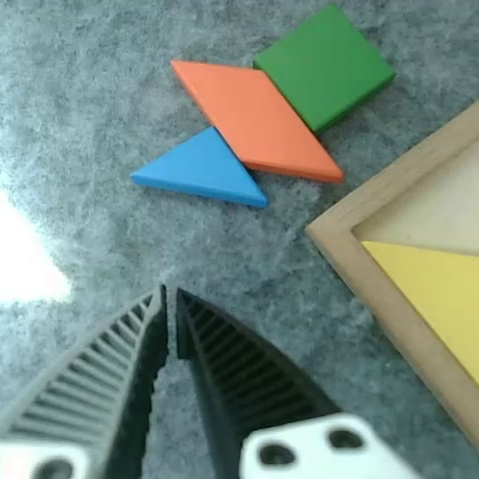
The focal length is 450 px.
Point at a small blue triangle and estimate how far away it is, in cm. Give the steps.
Position in the image: (201, 170)
Edges: (198, 196), (211, 126)
Apparent size = sqrt((211 - 198)**2 + (196 - 126)**2) = 71 px
Physical size ~ 2.3 cm
Depth = focal length * physical size / apparent size = 450 * 2.3 / 71 = 14.6 cm
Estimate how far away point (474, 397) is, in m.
0.126
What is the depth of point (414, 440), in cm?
13.0
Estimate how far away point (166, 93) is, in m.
0.154
